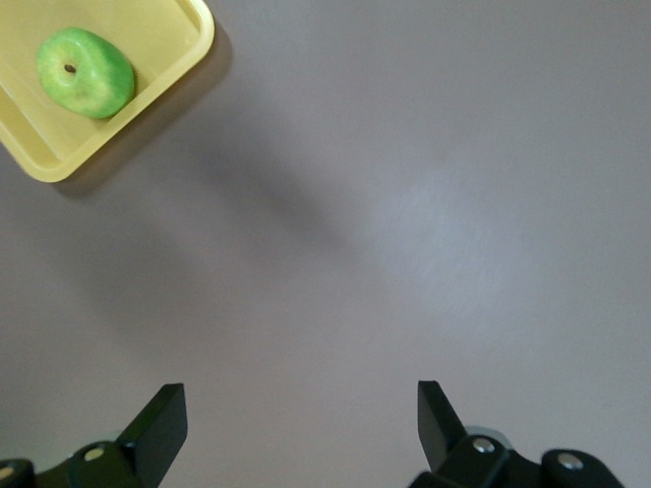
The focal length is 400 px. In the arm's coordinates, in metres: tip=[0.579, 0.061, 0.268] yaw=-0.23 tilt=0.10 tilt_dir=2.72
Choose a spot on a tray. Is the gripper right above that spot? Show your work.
Tray: pixel (164, 36)
Where the gripper would land: (339, 276)
Gap right in the picture ~ -0.185 m
Gap up in the picture ~ 0.260 m
Picture right, in the arm's axes = (cos(yaw), sin(yaw)) = (cos(-0.23), sin(-0.23)) = (0.974, -0.228)
Picture up, in the arm's axes = (-sin(yaw), cos(yaw)) = (0.228, 0.974)
Move = gap right * picture right + gap up * picture up = -0.185 * (0.974, -0.228) + 0.260 * (0.228, 0.974) = (-0.121, 0.295) m
Goal = tip + move = (0.579, 0.061) + (-0.121, 0.295) = (0.458, 0.356) m
Distance to move = sqrt((-0.121)**2 + 0.295**2) = 0.319 m
Lined up (within 0.02 m)? 0.319 >= 0.02, so no
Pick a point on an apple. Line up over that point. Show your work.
Apple: pixel (84, 71)
Where the gripper would land: (339, 276)
Gap right in the picture ~ -0.232 m
Gap up in the picture ~ 0.204 m
Picture right, in the arm's axes = (cos(yaw), sin(yaw)) = (cos(-0.23), sin(-0.23)) = (0.974, -0.228)
Picture up, in the arm's axes = (-sin(yaw), cos(yaw)) = (0.228, 0.974)
Move = gap right * picture right + gap up * picture up = -0.232 * (0.974, -0.228) + 0.204 * (0.228, 0.974) = (-0.179, 0.252) m
Goal = tip + move = (0.579, 0.061) + (-0.179, 0.252) = (0.400, 0.313) m
Distance to move = sqrt((-0.179)**2 + 0.252**2) = 0.309 m
Lined up already (within 0.02 m)? 0.309 >= 0.02, so no
